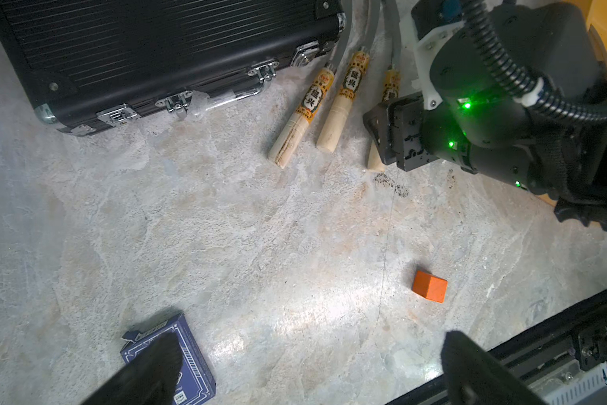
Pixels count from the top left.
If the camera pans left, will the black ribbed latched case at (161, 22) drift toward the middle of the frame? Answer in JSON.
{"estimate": "yes"}
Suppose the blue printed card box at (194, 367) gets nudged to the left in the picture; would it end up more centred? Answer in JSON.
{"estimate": "no"}
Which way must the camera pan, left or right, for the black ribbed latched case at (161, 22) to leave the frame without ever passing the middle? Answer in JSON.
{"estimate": "right"}
